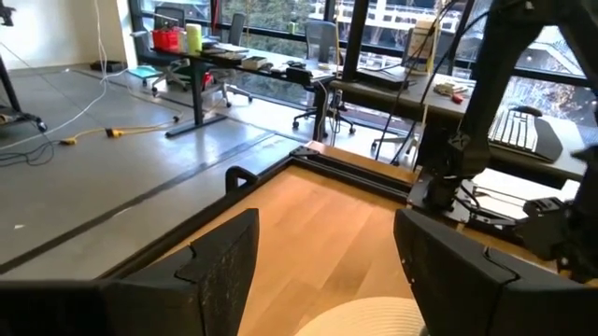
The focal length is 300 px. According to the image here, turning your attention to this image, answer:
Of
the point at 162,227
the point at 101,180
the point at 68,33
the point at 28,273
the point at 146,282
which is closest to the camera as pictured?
the point at 146,282

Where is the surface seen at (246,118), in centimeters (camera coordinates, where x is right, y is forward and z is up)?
(-71.0, 388.0, 68.9)

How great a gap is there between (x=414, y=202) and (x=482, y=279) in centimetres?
63.4

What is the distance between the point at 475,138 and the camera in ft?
1.828

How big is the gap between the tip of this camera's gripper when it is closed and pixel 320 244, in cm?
45.5

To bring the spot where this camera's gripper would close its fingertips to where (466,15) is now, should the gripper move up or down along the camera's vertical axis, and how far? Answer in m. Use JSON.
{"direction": "up", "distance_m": 0.439}

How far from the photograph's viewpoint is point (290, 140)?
134.19 inches

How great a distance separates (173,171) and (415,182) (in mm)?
2273

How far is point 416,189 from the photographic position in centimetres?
71.2

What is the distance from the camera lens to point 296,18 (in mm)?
3762

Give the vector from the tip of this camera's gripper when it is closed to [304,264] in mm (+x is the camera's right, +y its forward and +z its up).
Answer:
(-6, 391, -135)

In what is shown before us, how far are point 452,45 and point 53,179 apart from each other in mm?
2728

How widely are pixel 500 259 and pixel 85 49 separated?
5867 millimetres

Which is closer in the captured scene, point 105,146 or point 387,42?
point 105,146

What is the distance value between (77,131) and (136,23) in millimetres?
2610

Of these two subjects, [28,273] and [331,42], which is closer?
[28,273]

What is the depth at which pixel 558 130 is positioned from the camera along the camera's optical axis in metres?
1.077

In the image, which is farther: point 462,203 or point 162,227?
point 162,227

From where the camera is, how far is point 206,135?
327.8 centimetres

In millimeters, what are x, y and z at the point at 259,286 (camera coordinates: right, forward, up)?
(-63, 452, -172)

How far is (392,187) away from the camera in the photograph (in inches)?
28.93

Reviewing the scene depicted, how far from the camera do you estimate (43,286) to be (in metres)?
0.035

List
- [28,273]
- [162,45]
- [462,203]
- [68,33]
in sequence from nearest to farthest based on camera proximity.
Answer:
[462,203] < [28,273] < [162,45] < [68,33]

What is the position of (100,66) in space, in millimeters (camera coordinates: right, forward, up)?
(-3262, 4852, 1705)

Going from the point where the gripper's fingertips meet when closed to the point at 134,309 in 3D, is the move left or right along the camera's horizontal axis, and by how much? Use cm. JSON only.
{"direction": "left", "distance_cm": 3.1}

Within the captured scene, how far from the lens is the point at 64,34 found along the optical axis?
4263 mm

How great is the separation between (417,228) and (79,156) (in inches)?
125.59
